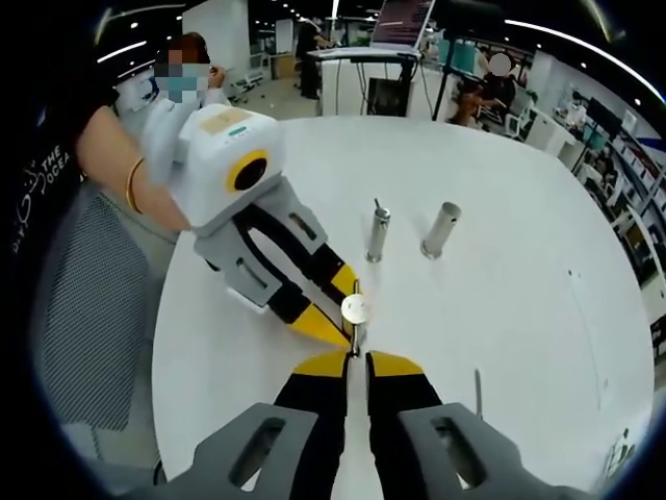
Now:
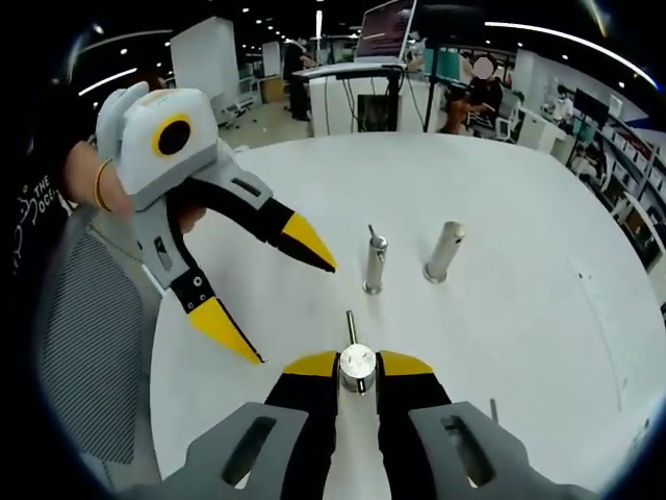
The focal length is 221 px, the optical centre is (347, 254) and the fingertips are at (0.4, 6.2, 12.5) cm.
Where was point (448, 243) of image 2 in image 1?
[445, 222]
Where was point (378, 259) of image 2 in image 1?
[381, 228]
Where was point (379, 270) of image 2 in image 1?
[381, 239]
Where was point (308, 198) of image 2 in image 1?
[315, 172]
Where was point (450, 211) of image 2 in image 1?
[449, 195]
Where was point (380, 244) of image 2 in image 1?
[384, 214]
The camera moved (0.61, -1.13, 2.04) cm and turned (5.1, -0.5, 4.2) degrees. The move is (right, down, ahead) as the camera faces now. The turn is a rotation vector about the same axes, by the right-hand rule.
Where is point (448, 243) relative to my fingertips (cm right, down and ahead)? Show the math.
Match in image 1: (445, 222)
Lens distortion: small
With the camera's turn undone = (445, 222) rotated by (-5.1, 0.5, -4.2) degrees = (444, 235)
Shift in y = 235 - 243 = -8 px, too small to triangulate
Depth ≈ 17.1 cm
Right of the camera ≈ 8.5 cm
Down from the camera ≈ -0.9 cm
From the fingertips = (right, down, depth) - fingertips = (8.5, -0.9, 17.1) - (0.4, 6.2, 12.5) = (8.1, -7.1, 4.6) cm
Would the fingertips close on that exact spot? no
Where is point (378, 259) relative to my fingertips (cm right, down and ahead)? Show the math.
Match in image 1: (381, 228)
Lens distortion: too large to triangulate
Depth ≈ 16.5 cm
Right of the camera = (x - centre x) · depth / focal length = (378 - 347) · 16.5 / 221 = 2.3 cm
Down from the camera = (y - centre y) · depth / focal length = (259 - 254) · 16.5 / 221 = 0.4 cm
From the fingertips = (right, down, depth) - fingertips = (2.3, 0.4, 16.5) - (0.4, 6.2, 12.5) = (1.9, -5.8, 4.0) cm
Would the fingertips close on that exact spot? no
